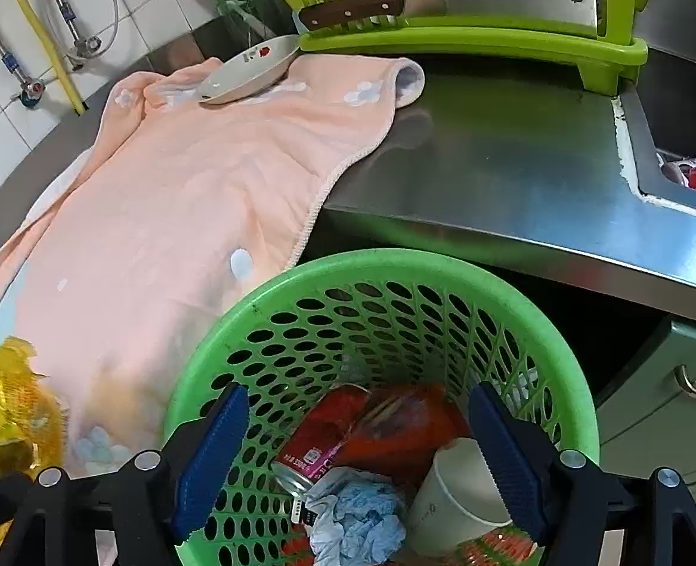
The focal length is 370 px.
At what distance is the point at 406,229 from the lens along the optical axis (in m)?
0.241

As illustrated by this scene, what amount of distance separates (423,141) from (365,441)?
24.8 cm

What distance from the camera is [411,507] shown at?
0.232m

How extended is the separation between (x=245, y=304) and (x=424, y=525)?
206 mm

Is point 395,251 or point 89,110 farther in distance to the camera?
point 89,110

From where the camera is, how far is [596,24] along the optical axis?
20.2 centimetres

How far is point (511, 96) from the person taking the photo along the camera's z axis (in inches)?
11.47

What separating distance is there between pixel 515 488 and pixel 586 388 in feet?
0.408

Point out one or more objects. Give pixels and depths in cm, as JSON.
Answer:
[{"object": "red can", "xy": [322, 448], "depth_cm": 28.4}, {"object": "crumpled blue tissue", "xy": [352, 531], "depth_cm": 20.1}, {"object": "white paper cup", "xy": [459, 495], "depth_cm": 19.4}]

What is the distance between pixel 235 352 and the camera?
26.6cm

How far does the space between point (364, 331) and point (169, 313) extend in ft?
0.522

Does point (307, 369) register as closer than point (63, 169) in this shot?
Yes

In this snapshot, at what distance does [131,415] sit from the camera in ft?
0.687

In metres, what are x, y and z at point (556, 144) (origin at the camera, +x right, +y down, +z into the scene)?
(0.160, -0.109, 0.238)

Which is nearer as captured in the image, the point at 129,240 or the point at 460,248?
the point at 460,248

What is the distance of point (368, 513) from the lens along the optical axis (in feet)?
0.695

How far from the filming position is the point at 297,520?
0.277m

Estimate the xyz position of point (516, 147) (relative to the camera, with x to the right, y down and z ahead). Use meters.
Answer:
(0.127, -0.104, 0.246)
